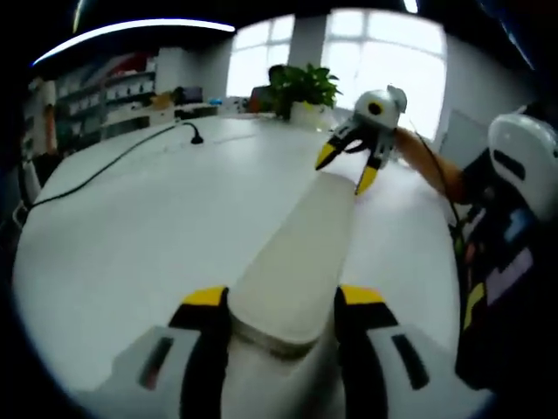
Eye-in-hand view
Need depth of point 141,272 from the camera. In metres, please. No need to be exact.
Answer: 0.12 m.
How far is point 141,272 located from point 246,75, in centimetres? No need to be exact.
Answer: 428 cm.
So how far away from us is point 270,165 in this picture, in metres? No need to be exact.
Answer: 0.34 m.
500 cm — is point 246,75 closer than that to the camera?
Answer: Yes.
